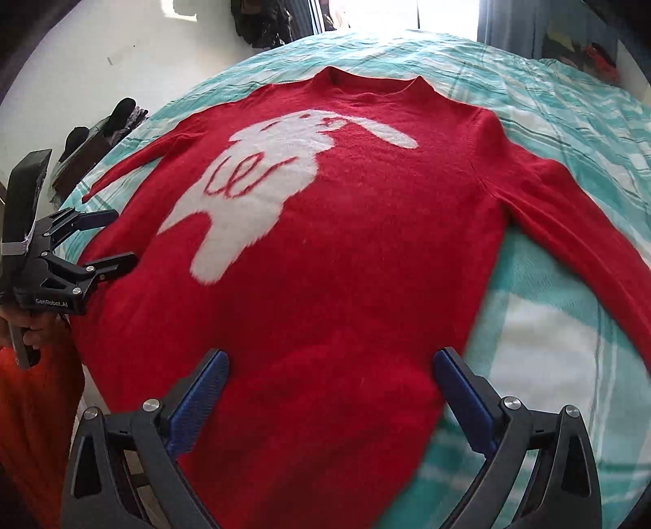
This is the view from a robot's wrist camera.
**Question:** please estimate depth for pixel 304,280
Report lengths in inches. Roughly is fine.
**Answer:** 4

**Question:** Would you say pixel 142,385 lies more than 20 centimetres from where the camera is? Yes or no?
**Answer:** no

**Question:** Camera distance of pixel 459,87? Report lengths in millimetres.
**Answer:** 256

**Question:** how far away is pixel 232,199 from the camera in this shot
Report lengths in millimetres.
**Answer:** 151

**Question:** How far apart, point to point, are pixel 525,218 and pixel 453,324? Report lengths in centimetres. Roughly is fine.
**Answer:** 10

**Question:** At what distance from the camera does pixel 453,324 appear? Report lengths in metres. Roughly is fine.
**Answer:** 0.10

